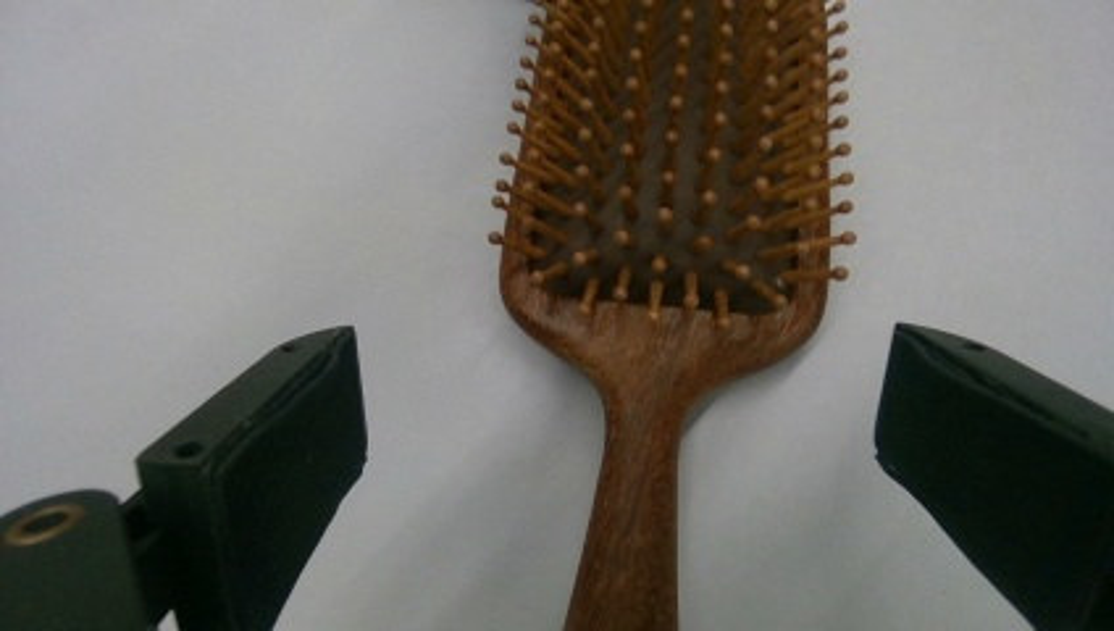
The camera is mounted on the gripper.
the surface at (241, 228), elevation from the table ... 0 mm
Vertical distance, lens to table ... 147 mm
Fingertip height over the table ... 37 mm
